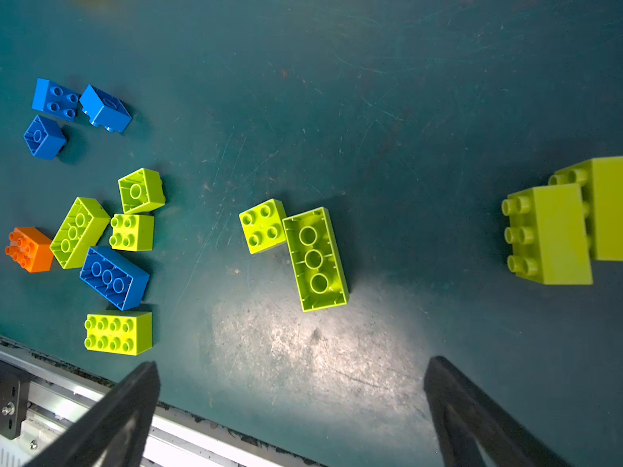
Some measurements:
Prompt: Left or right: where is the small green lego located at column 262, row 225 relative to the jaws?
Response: left

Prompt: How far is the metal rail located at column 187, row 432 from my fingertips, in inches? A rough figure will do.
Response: 8 inches

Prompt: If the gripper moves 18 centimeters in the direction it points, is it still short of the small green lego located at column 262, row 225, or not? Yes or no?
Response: no

